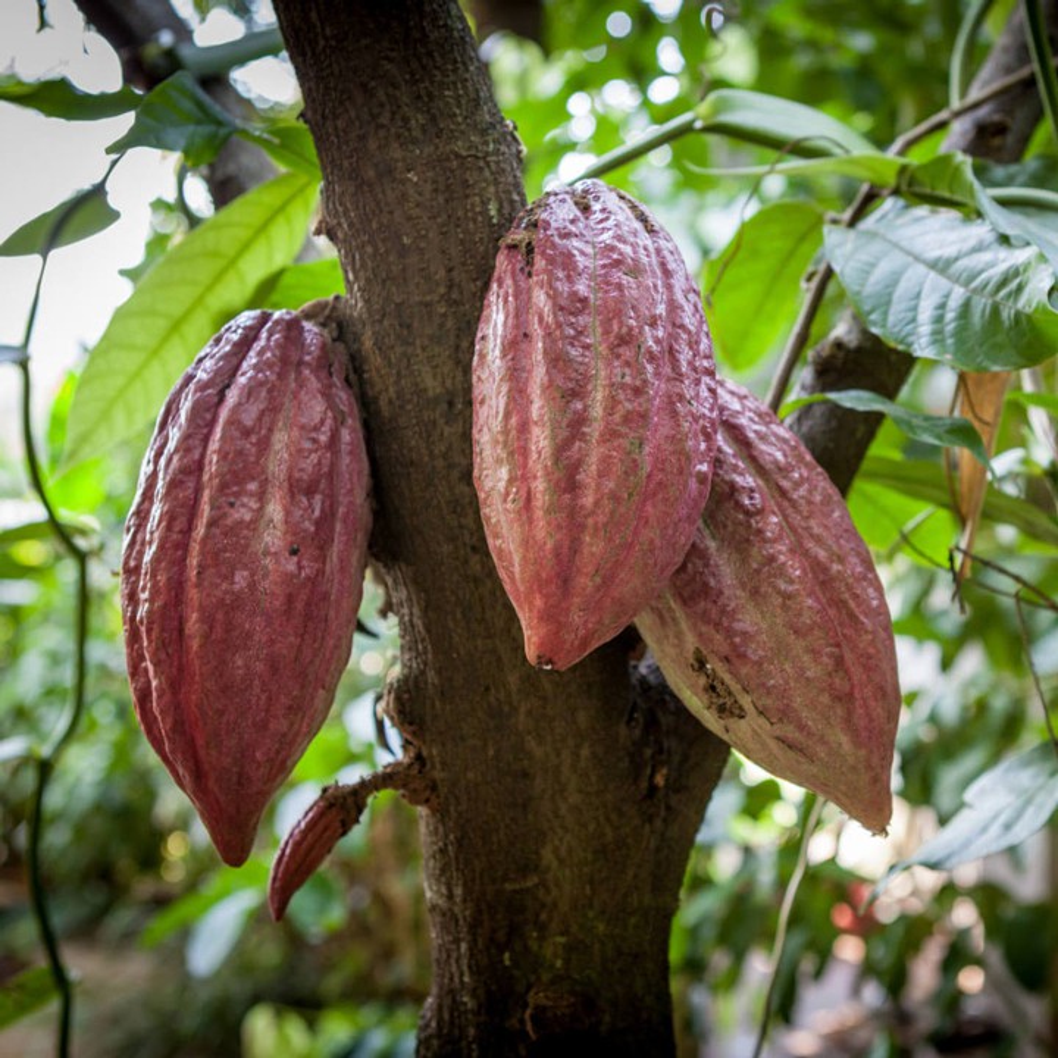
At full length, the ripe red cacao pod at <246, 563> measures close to 0.167 m.
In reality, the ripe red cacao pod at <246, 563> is 0.072 m wide.
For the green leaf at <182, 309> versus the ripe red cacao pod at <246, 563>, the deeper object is the green leaf.
